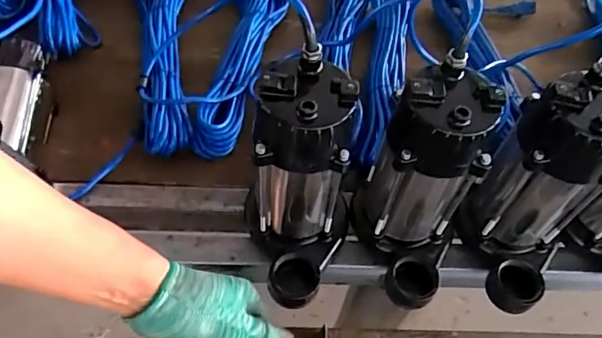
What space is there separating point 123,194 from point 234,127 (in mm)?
167

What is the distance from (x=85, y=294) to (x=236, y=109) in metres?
0.352

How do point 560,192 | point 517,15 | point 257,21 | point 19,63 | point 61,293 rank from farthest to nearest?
point 517,15 → point 257,21 → point 19,63 → point 560,192 → point 61,293

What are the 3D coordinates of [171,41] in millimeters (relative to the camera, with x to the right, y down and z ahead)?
(-186, -184, 716)

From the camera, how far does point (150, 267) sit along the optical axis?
0.408 meters

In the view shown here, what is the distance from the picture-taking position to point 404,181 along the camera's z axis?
20.77 inches

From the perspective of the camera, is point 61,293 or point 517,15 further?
point 517,15

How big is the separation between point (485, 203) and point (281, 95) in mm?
308

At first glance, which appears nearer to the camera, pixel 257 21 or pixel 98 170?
pixel 98 170

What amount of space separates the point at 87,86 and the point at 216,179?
0.276m

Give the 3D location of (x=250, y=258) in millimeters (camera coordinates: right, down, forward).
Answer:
(-59, 105, 586)

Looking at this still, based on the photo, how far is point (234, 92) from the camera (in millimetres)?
684

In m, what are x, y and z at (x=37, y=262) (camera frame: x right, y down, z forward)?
(-0.197, 0.070, 0.373)

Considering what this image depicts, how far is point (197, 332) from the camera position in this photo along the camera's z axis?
41.6 centimetres

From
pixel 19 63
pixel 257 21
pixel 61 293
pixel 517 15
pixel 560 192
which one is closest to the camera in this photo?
pixel 61 293

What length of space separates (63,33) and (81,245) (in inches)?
20.00

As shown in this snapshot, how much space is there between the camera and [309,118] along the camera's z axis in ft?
1.374

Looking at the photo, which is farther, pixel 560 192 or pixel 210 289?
pixel 560 192

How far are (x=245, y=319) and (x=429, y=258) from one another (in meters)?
0.241

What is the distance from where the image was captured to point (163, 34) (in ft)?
2.412

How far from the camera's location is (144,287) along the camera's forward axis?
406 millimetres

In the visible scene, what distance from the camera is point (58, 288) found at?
39.3cm

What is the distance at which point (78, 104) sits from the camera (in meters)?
0.740
